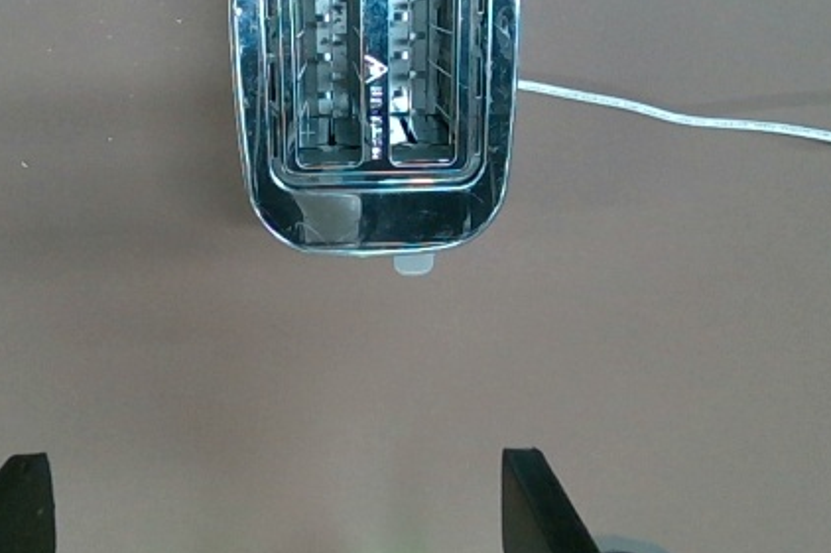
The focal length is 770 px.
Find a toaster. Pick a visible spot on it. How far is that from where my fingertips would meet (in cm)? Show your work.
Where the fingertips would meet: at (277, 465), depth ≈ 16.4 cm
Toaster: at (375, 46), depth ≈ 40.7 cm
Ahead = object depth - fingertip depth = 40.7 - 16.4 = 24.3 cm
Right of the fingertips ≈ 3.6 cm
Down from the fingertips ≈ -13.5 cm
Total distance = √(ahead² + right² + down²) = √(24.3² + 3.6² + (-13.5)²) = 28.0 cm
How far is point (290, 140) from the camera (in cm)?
42.3
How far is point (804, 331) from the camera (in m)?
0.637
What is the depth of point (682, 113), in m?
0.591
